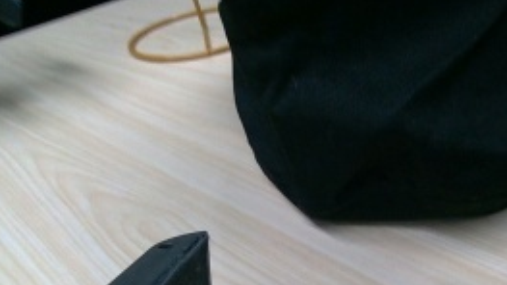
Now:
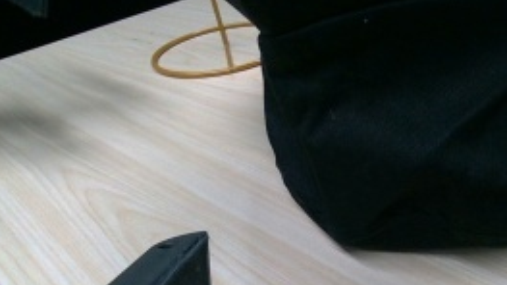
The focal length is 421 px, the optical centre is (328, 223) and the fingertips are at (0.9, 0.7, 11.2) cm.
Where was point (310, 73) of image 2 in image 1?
[271, 39]
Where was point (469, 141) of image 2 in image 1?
[432, 104]
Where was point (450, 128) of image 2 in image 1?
[411, 90]
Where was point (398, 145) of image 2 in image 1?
[360, 110]
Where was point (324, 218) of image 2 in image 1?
[293, 191]
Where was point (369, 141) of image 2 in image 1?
[331, 107]
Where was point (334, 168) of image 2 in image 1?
[299, 138]
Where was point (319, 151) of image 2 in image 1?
[283, 120]
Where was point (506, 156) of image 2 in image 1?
[470, 120]
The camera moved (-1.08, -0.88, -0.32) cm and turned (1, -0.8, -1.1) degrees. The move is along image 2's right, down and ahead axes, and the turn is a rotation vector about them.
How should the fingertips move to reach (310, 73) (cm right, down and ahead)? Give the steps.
Same point in image 1: (271, 39)
Lens distortion: small
With the camera's turn undone = (271, 39) rotated by (-1, 0.8, 1.1) degrees = (281, 47)
Shift in x = 281 - 310 = -29 px
Pixels from centre = 281 - 328 = -47 px
Depth = (focal length * move right - pixels from centre * move ahead) / shift = (421 * (-1.08) - (-47) * (-0.32)) / (-29) = (-454.68 - 15.04) / (-29) = -469.72 / (-29) = 16.2 cm
Right of the camera = (x - centre x) * depth / focal length = (310 - 328) * 16.2 / 421 = -0.7 cm
Down from the camera = (y - centre y) * depth / focal length = (73 - 223) * 16.2 / 421 = -5.8 cm
From the fingertips = (right, down, depth) - fingertips = (-0.7, -5.8, 16.2) - (0.9, 0.7, 11.2) = (-1.6, -6.5, 5.0) cm
Between the fingers? no
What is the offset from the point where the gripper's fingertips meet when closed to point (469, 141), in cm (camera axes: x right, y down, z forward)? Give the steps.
Same point in image 1: (432, 104)
Lens distortion: small
With the camera's turn undone = (432, 104) rotated by (-1, 0.8, 1.1) degrees = (440, 114)
Shift in x = 440 - 469 = -29 px
Pixels from centre = 440 - 328 = 112 px
Depth = (focal length * move right - pixels from centre * move ahead) / shift = (421 * (-1.08) - 112 * (-0.32)) / (-29) = (-454.68 - (-35.84)) / (-29) = -418.84 / (-29) = 14.4 cm
Right of the camera = (x - centre x) * depth / focal length = (469 - 328) * 14.4 / 421 = 4.8 cm
Down from the camera = (y - centre y) * depth / focal length = (141 - 223) * 14.4 / 421 = -2.8 cm
From the fingertips = (right, down, depth) - fingertips = (4.8, -2.8, 14.4) - (0.9, 0.7, 11.2) = (3.9, -3.5, 3.2) cm
Between the fingers? no
